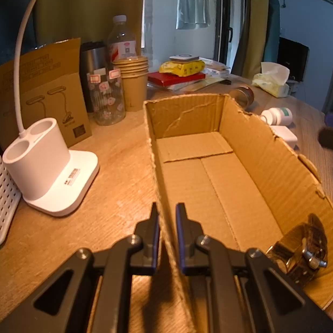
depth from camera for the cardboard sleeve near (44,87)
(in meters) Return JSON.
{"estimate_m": 0.165}
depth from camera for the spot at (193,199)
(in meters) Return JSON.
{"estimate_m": 0.172}
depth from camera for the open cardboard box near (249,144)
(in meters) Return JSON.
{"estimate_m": 0.185}
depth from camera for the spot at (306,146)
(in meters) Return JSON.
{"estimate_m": 0.251}
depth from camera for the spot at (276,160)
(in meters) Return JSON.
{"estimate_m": 0.142}
